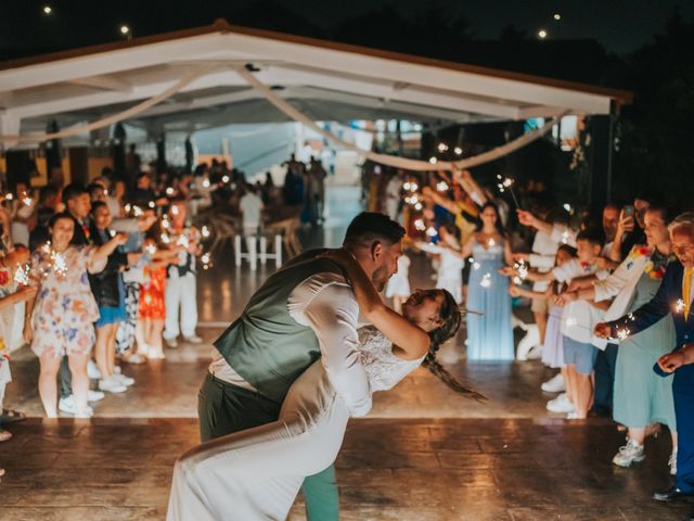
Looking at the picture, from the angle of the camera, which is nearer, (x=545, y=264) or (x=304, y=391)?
(x=304, y=391)

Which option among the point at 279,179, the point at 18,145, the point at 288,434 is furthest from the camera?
the point at 279,179

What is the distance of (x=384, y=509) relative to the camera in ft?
15.3

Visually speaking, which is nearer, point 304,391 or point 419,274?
point 304,391

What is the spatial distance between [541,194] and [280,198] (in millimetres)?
10619

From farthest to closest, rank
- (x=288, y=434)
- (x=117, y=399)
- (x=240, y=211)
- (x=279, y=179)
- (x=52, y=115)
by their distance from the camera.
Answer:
(x=279, y=179)
(x=240, y=211)
(x=52, y=115)
(x=117, y=399)
(x=288, y=434)

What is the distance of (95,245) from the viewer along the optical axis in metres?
7.11

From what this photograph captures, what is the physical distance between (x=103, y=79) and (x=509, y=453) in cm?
727

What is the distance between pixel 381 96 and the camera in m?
13.2

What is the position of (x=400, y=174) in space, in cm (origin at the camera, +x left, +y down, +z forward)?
(-111, -179, 1792)

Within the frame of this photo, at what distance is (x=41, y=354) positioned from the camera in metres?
6.32

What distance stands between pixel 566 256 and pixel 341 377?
4170mm

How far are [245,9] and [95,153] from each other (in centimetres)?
534

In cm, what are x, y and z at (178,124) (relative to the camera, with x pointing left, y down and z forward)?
(371, -299, 1900)

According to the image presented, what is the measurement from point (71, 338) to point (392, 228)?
3732mm

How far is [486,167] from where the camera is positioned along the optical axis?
19.0 metres

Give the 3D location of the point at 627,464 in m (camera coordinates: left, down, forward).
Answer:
(-1.74, 1.26, 5.36)

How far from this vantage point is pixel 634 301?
5.59 metres

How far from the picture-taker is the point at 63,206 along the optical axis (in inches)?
300

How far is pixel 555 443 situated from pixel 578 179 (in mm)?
9311

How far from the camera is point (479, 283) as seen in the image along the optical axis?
27.9 feet

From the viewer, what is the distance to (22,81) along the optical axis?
882 centimetres

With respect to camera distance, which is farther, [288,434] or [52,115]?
[52,115]
